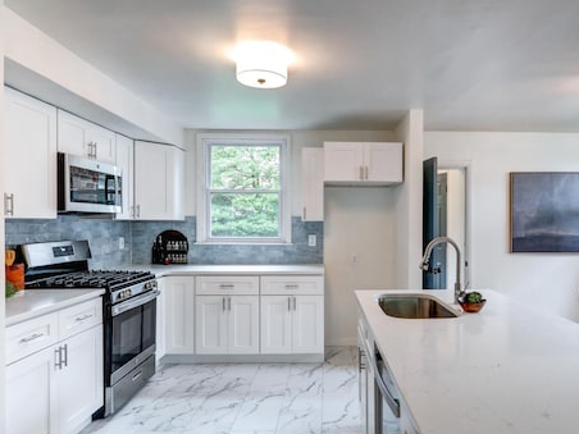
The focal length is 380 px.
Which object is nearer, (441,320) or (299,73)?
(441,320)

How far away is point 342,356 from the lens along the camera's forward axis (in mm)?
3829

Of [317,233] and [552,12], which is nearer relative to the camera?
[552,12]

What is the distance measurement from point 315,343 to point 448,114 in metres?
2.58

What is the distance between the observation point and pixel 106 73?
2.88 meters

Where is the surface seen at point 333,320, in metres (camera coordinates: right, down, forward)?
(0.51, 1.16, 4.15)

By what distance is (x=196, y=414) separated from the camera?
2.81m

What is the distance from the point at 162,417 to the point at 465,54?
126 inches

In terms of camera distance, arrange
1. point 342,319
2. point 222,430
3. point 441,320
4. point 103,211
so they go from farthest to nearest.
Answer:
point 342,319 → point 103,211 → point 222,430 → point 441,320

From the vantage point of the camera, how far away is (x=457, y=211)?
4.59 meters

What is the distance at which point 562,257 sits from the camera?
3.96 m

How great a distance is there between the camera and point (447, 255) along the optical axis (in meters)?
4.70

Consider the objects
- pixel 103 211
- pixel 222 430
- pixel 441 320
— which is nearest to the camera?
pixel 441 320

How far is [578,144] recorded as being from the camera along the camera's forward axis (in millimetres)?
3984

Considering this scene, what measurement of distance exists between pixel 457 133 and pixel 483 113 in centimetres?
72

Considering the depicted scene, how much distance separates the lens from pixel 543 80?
2589mm

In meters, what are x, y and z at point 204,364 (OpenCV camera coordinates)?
(-0.82, 1.45, 3.80)

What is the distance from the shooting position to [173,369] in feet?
12.2

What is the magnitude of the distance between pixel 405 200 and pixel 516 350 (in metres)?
2.38

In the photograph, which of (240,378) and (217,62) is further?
(240,378)

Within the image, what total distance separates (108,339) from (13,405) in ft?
2.48

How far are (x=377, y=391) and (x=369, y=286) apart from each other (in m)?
2.62

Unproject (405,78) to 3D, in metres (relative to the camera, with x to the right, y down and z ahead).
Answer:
(0.84, -1.00, 2.68)
